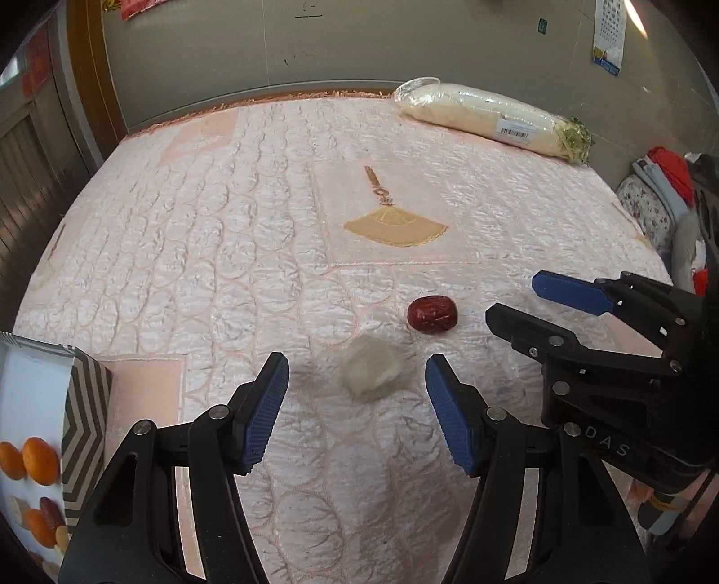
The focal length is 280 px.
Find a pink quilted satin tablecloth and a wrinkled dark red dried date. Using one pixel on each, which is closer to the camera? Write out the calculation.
Pink quilted satin tablecloth: pixel (225, 234), depth: about 18.6 cm
Wrinkled dark red dried date: pixel (432, 315), depth: about 14.0 cm
Compare the depths: 14.0 < 18.6
Closer: wrinkled dark red dried date
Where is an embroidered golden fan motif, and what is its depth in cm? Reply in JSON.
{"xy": [396, 227], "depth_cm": 19.7}
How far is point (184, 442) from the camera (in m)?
0.064
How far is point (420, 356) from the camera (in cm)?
14.3
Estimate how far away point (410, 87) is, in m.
0.281
